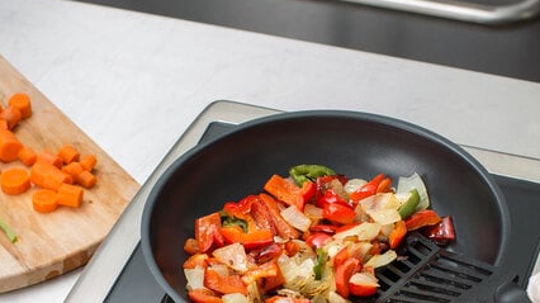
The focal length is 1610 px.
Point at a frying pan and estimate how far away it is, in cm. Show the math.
Position in the image: (342, 155)
Edge pixels: (142, 228), (495, 185)
Span in the image = √((495 − 142)² + (228 − 185)²) = 356 px
Physical span ≈ 28.0 cm
Distance = focal length × physical span / span in the image = 1610 × 28.0 / 356 = 126.6 cm
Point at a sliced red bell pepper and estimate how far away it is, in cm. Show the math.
Position in the image: (247, 236)
Edge pixels: (221, 233), (273, 238)
Span in the image = √((273 − 221)² + (238 − 233)²) = 52 px
Physical span ≈ 4.0 cm
Distance = focal length × physical span / span in the image = 1610 × 4.0 / 52 = 123.8 cm
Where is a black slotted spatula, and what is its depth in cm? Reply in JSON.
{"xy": [445, 285], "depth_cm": 115.4}
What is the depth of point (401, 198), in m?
1.262
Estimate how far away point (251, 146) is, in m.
1.288
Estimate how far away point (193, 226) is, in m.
1.259
